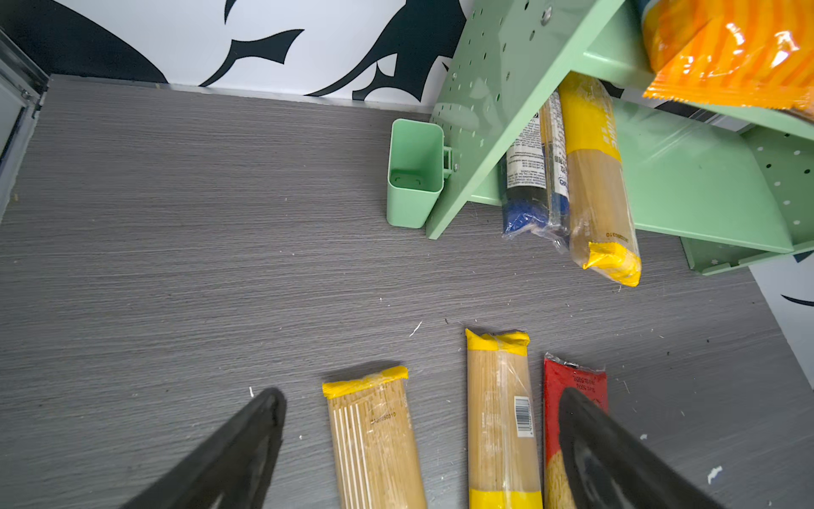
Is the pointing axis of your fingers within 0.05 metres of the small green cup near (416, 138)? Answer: yes
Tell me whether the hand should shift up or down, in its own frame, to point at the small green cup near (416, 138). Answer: up
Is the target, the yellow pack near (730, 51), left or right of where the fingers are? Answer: right
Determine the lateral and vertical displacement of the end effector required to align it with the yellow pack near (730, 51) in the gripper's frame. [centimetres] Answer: right: 16.6 centimetres / up: 10.5 centimetres
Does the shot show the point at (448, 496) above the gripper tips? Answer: no
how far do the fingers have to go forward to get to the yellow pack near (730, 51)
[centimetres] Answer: approx. 11.0 centimetres
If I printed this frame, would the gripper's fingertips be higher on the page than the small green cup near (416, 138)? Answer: no
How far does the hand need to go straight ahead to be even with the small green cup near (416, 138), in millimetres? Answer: approx. 319 millimetres
